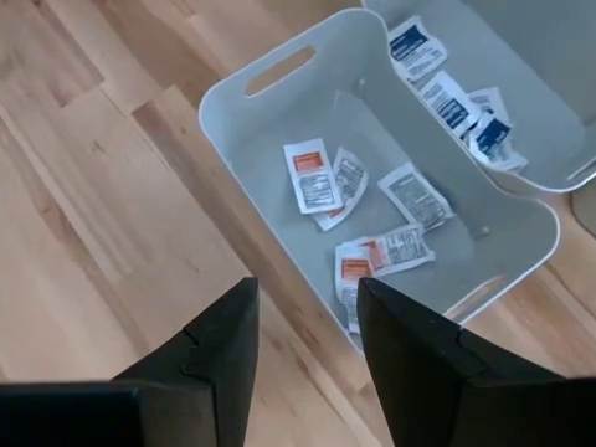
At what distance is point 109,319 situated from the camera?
0.284m

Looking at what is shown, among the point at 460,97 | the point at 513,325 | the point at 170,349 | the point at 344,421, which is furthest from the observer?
the point at 460,97

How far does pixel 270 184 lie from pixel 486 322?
0.188m

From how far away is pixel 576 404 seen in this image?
0.131ft

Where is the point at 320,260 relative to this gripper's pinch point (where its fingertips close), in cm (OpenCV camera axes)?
(1.2, 0.8, 18.9)

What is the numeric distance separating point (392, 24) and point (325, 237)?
19.3 centimetres

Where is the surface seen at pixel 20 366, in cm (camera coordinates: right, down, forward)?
(-19.8, 10.2, 27.3)

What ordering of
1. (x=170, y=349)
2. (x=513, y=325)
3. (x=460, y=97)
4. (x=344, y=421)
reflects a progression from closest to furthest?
(x=170, y=349), (x=344, y=421), (x=513, y=325), (x=460, y=97)

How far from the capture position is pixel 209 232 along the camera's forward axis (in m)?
0.304

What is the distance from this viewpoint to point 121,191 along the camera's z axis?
0.309 m

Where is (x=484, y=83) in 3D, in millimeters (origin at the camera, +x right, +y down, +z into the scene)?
(155, -116, 342)

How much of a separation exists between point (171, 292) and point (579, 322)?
297 millimetres

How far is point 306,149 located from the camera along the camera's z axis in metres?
0.319

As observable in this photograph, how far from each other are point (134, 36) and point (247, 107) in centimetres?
15.1

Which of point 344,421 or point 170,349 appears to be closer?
point 170,349

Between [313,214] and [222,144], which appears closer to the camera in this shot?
[222,144]

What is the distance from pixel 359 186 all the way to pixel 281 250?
7.6 centimetres

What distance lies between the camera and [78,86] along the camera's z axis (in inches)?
12.99

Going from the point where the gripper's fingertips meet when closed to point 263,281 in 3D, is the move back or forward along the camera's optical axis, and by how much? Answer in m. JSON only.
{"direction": "forward", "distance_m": 0.187}

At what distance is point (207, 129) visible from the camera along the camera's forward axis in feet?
0.795

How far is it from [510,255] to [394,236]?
78 millimetres

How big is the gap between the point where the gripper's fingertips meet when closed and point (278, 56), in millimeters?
192

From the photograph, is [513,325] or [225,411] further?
[513,325]

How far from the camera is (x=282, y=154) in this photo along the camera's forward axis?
0.317 meters

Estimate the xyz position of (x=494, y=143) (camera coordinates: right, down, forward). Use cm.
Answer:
(14.7, -6.0, 31.0)

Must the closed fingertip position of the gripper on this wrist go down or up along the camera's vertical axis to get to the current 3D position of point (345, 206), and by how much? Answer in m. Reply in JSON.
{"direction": "up", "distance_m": 0.031}

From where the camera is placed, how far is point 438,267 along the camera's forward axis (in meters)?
0.297
